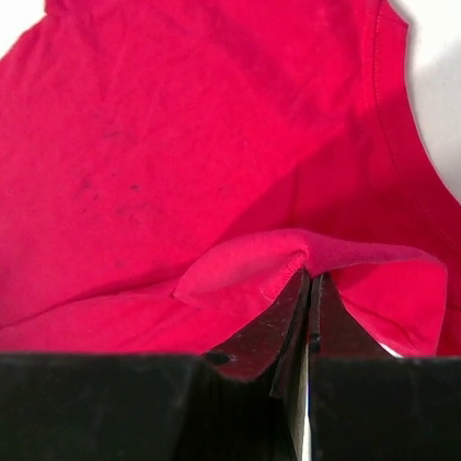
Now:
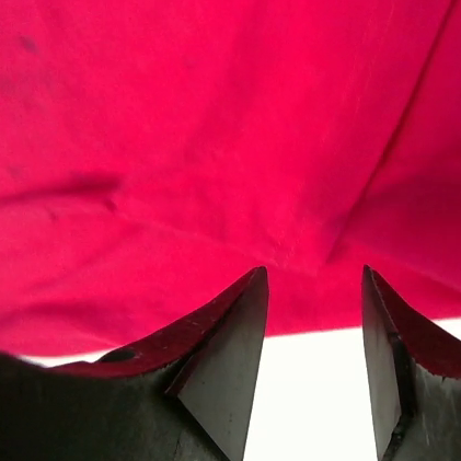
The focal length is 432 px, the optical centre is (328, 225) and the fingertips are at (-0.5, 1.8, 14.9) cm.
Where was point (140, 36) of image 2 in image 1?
[195, 177]
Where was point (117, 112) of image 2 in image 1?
[181, 219]
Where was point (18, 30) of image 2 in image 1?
[131, 181]
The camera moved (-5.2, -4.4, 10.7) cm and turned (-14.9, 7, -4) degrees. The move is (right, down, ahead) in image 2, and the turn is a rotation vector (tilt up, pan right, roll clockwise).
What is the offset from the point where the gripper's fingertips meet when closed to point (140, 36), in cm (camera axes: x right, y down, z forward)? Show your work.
In image 1: (195, 177)
Lens distortion: small
Corrected for the turn = (195, 177) rotated by (14.9, -7, 4) degrees = (131, 39)
Parallax in x = 131 - 140 = -9 px, too small to triangulate
Depth by eye ≈ 17.9 cm
Right of the camera = (x - centre x) · depth / focal length = (140 - 328) · 17.9 / 432 = -7.8 cm
Down from the camera = (y - centre y) · depth / focal length = (36 - 225) · 17.9 / 432 = -7.8 cm
Offset = (right, down, depth) - fingertips = (-7.8, -7.8, 17.9) - (-0.5, 1.8, 14.9) = (-7.3, -9.6, 3.0) cm
If I closed now, would that point be between the fingertips? no
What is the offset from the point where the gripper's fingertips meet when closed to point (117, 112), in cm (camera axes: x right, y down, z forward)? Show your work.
In image 1: (181, 219)
Lens distortion: small, but there's too little parallax to triangulate reliably
Depth by eye ≈ 19.6 cm
Right of the camera = (x - centre x) · depth / focal length = (117 - 328) · 19.6 / 432 = -9.6 cm
Down from the camera = (y - centre y) · depth / focal length = (112 - 225) · 19.6 / 432 = -5.1 cm
Offset = (right, down, depth) - fingertips = (-9.6, -5.1, 19.6) - (-0.5, 1.8, 14.9) = (-9.1, -6.9, 4.7) cm
If I closed now, would that point be between the fingertips? no
